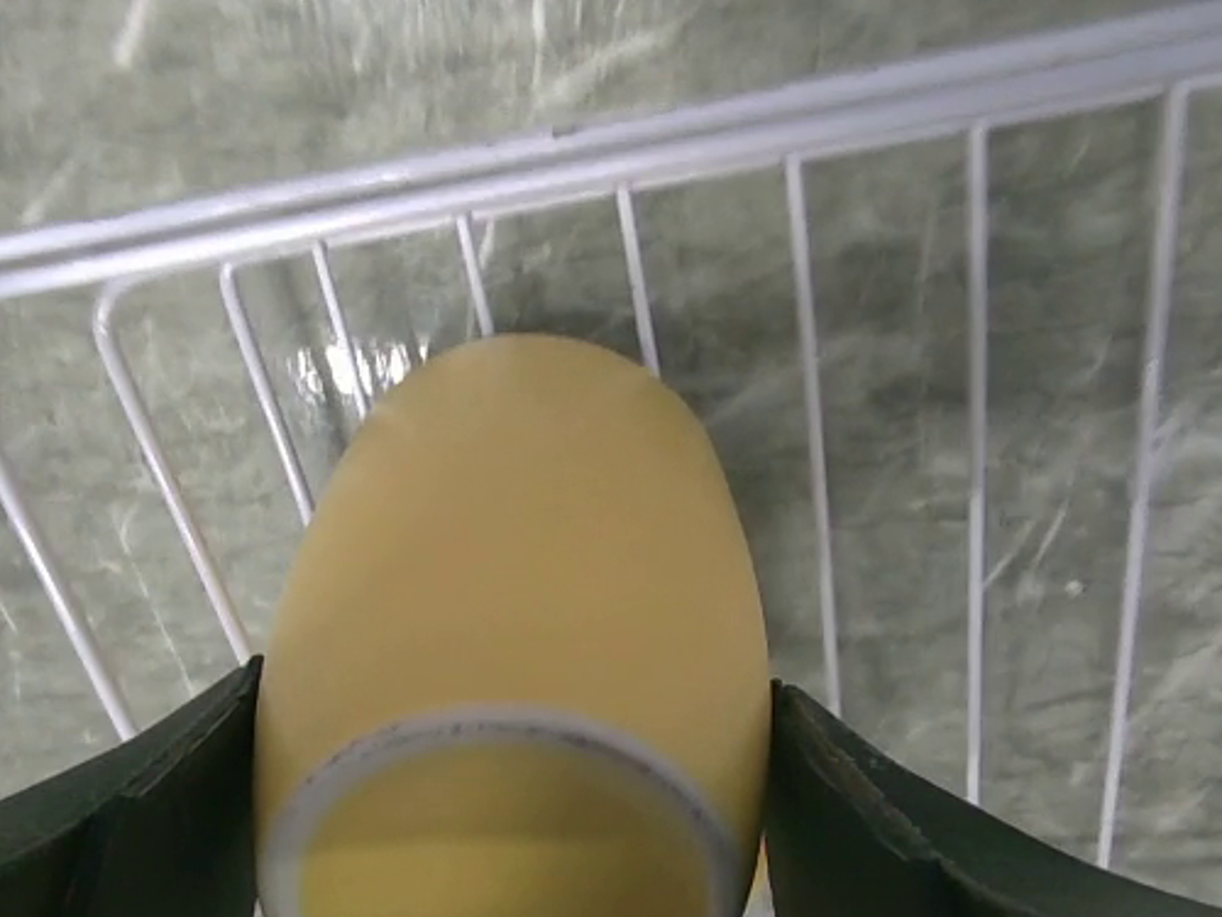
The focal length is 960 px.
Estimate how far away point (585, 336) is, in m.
0.20
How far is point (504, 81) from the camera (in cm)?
17.8
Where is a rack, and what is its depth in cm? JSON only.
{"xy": [526, 167], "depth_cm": 18.5}
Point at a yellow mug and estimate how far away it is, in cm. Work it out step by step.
Position in the image: (512, 558)
Edges: (266, 673), (767, 718)
Span in pixels = sqrt((767 - 266)^2 + (718 - 673)^2) = 503 px
Actual span: about 6.2 cm
Distance from the camera = focal length * actual span / span in pixels = 960 * 6.2 / 503 = 11.8 cm
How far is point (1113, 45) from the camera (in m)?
0.16
